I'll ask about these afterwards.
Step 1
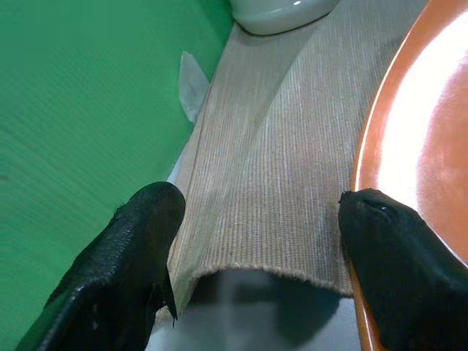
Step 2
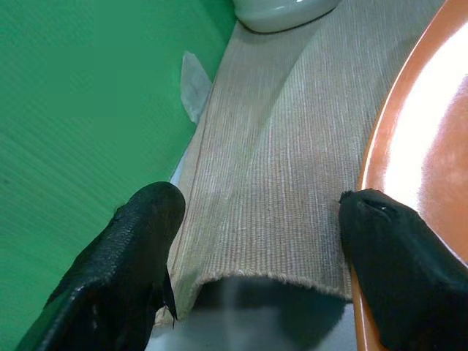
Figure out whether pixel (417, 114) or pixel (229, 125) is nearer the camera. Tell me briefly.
Pixel (417, 114), I think.

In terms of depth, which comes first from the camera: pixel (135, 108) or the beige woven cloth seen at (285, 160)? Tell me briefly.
Pretty sure it's the beige woven cloth seen at (285, 160).

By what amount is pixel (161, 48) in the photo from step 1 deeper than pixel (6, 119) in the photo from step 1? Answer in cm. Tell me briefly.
About 8.2 centimetres further away.

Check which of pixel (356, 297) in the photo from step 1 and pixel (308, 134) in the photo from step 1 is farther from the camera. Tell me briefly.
Looks like pixel (308, 134) in the photo from step 1.

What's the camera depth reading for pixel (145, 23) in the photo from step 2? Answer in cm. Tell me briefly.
The depth is 18.6 centimetres.

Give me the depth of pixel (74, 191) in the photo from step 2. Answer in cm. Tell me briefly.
Somewhere near 13.8 centimetres.

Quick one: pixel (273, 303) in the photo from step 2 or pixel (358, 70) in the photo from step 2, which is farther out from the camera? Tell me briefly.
My answer is pixel (358, 70) in the photo from step 2.

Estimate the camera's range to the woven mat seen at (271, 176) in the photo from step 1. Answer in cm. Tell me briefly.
Roughly 11.5 centimetres.

